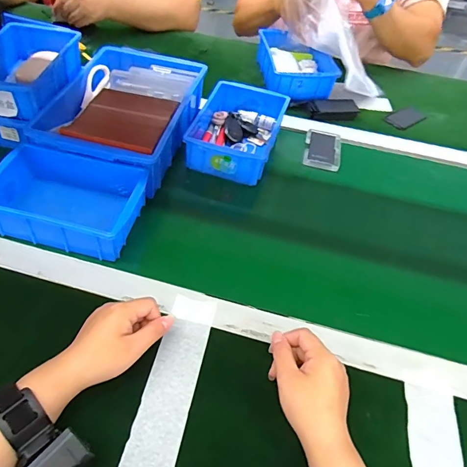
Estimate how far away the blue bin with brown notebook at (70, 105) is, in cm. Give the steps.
Endpoints: (26, 127), (158, 189)
True size ≈ 25.0 cm
Size in the image = √((158 − 26)² + (189 − 127)²) = 146 px
Focal length ≈ 380 px
Depth = focal length × true size ÷ size in the image = 380 × 25.0 ÷ 146 = 65.1 cm
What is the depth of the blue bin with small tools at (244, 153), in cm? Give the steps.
Endpoints: (248, 86), (216, 177)
True size ≈ 17.1 cm
Size in the image = √((248 − 216)² + (177 − 86)²) = 96 px
Depth = focal length × true size ÷ size in the image = 380 × 17.1 ÷ 96 = 67.7 cm
